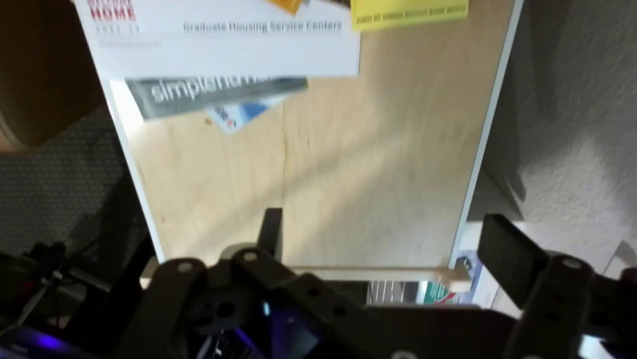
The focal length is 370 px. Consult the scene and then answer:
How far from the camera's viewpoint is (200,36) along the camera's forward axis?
0.955 feet

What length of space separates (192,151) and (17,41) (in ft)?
0.683

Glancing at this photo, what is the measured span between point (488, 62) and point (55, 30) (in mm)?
462

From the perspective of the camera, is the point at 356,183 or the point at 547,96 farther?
the point at 547,96

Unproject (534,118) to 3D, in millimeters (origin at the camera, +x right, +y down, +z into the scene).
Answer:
(267, -77, 452)

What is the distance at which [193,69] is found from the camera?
1.006 ft

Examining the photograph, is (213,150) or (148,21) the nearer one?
(148,21)

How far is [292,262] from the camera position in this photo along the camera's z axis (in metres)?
0.435

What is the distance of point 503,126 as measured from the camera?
50.4 centimetres

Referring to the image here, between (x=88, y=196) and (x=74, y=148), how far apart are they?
18.4 cm

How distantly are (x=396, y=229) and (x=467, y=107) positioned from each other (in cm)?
15.1

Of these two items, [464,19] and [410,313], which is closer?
[410,313]

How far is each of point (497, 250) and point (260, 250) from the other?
96mm

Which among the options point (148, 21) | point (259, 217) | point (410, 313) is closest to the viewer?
point (410, 313)

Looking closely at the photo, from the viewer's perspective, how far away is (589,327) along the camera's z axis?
11.6 centimetres

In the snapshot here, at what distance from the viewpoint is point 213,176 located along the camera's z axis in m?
0.369

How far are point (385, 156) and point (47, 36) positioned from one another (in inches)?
15.43

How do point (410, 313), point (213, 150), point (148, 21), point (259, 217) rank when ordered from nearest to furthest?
point (410, 313), point (148, 21), point (213, 150), point (259, 217)

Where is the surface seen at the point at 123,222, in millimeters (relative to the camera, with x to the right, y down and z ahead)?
(-696, 147, 1307)

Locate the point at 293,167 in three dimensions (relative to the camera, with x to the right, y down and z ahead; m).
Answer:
(-0.025, -0.014, 0.364)

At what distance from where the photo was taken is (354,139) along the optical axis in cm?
34.7

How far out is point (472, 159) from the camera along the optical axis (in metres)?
0.355

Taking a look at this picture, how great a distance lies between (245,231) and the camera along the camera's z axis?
0.409 meters
